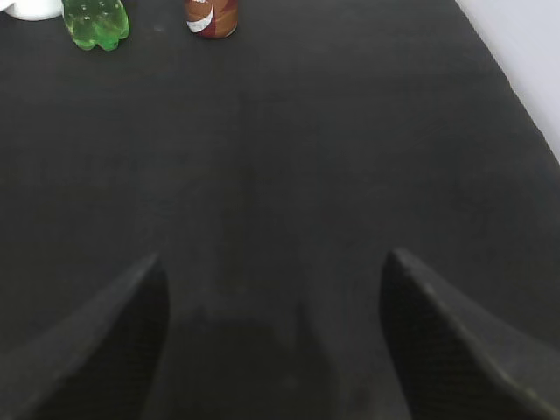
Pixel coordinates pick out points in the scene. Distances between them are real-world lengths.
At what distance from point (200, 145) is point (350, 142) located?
12.4 centimetres

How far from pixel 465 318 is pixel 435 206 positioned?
0.835 feet

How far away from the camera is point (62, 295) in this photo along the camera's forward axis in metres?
0.277

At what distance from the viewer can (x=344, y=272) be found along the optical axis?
0.290m

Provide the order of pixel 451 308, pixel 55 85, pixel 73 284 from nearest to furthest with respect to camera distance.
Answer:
1. pixel 451 308
2. pixel 73 284
3. pixel 55 85

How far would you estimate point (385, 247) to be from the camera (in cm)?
30.1

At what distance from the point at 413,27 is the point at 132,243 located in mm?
354

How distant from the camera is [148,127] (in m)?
0.362

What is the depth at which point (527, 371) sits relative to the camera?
0.220 ft

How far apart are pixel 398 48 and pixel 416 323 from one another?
39.0 centimetres

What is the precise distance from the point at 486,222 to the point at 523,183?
53 millimetres

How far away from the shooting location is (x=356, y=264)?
11.55 inches

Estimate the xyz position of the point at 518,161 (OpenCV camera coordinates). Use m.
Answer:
(0.190, -0.026, 0.348)

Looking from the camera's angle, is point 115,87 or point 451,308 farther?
point 115,87

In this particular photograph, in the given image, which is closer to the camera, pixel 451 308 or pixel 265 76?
pixel 451 308

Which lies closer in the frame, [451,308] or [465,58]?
[451,308]

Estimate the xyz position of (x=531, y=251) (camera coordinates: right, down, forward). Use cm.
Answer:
(17.4, 4.0, 30.1)

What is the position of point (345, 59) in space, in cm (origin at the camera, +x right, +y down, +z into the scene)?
(6.2, -13.2, 42.1)

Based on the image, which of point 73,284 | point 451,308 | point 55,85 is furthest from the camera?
point 55,85

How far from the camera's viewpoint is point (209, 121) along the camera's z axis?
0.369m

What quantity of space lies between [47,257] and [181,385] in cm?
12.8

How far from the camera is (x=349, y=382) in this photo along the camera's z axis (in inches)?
9.83

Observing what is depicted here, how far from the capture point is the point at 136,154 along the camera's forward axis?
34.5 centimetres
